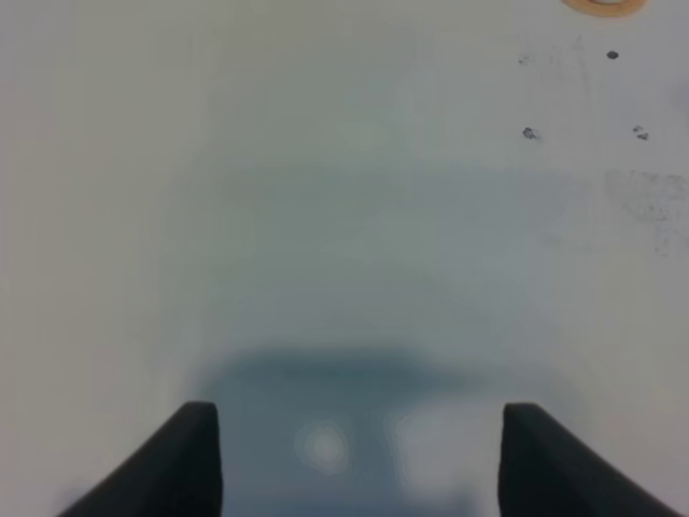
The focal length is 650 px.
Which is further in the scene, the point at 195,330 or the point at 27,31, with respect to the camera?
the point at 27,31

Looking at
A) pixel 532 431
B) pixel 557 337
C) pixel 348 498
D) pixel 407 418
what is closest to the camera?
pixel 532 431

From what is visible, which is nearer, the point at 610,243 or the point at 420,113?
the point at 610,243

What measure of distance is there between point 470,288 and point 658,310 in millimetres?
100

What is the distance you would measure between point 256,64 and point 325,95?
0.051 meters

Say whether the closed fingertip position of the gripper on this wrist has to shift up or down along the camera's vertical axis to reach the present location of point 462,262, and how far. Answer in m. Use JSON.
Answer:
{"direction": "up", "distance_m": 0.030}

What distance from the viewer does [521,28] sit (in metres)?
0.461

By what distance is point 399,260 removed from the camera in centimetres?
35.6

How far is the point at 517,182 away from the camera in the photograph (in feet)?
1.280

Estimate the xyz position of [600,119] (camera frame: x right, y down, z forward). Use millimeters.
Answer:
(160, -92, 422)

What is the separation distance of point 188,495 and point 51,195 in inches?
12.04

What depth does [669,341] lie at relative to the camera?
1.120 ft

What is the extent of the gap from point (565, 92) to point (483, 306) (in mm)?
176

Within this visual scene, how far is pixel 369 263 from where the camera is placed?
1.161 feet

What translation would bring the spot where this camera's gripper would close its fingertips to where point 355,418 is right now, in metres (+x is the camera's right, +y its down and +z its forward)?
(-0.001, 0.043, 0.185)

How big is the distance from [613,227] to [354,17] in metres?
0.223

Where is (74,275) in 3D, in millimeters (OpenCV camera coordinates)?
(-141, 6, 338)

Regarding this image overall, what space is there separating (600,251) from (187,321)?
8.97 inches

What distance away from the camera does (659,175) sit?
0.402m

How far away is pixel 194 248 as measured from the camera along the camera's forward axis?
351mm

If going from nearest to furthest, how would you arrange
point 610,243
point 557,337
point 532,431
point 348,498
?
point 532,431 < point 348,498 < point 557,337 < point 610,243

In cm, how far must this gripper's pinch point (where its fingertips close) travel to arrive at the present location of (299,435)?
18.7

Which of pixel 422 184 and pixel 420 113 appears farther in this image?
pixel 420 113

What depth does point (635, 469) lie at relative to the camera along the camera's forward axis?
30.4 centimetres

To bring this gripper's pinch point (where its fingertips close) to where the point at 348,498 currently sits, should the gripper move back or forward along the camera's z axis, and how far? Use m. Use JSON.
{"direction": "forward", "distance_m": 0.165}

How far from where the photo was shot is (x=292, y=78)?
0.419 metres

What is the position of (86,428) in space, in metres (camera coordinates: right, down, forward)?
(-0.119, 0.075, 0.298)
